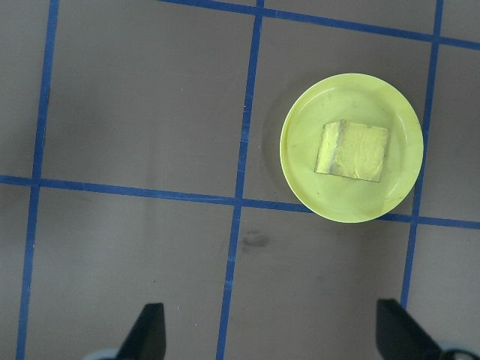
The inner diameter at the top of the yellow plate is 6.9 in.
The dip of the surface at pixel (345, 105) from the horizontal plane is 1°.
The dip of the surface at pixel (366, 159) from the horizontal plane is 1°.
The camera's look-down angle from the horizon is 84°.
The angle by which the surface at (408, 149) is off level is 30°.
